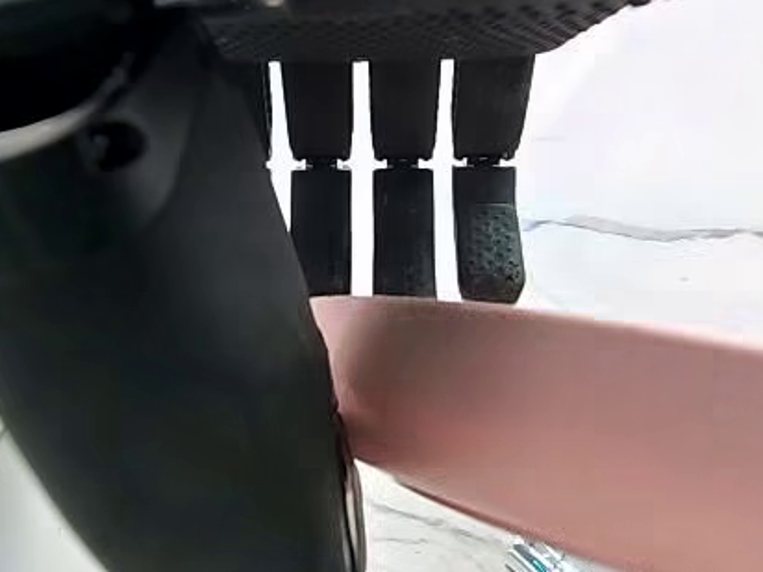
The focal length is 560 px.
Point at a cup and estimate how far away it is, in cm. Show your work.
Location: (654, 439)
Endpoints: (614, 567), (659, 333)
Apparent size = √((659 - 614)² + (567 - 333)²) = 238 px
Actual size ≈ 2.8 cm
Depth = focal length · actual size / apparent size = 560 · 2.8 / 238 = 6.6 cm
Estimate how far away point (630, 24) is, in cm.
50.3
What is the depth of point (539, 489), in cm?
7.1
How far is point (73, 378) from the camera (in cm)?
5.4
